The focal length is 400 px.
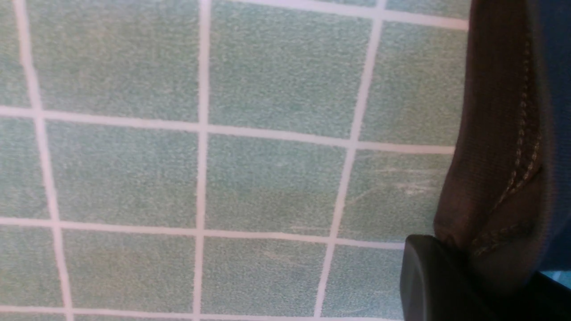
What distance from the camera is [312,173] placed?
0.141 metres

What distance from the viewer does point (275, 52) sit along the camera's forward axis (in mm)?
122

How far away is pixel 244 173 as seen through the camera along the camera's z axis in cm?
13.9

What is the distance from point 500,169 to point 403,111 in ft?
0.112

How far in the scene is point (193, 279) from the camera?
0.518 ft

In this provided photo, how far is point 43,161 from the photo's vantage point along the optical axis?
13.2 centimetres

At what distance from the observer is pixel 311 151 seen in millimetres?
137

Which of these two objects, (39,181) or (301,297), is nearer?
(39,181)

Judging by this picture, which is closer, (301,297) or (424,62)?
(424,62)

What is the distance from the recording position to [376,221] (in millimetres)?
151

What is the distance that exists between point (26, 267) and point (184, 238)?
6.0 centimetres

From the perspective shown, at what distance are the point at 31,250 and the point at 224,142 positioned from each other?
0.082m

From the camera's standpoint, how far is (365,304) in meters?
0.169

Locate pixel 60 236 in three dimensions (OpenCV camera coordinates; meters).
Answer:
(-0.081, 0.025, 0.145)

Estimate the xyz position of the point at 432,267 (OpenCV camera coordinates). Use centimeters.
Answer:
(3.5, 2.5, 9.8)

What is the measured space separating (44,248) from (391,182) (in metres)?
0.127

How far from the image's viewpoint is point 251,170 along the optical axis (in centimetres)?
13.9

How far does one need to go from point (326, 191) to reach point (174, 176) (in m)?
0.053

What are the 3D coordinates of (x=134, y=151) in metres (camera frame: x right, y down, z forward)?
(-0.050, -0.004, 0.133)

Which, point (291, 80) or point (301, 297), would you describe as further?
point (301, 297)

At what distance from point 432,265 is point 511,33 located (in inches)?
2.83
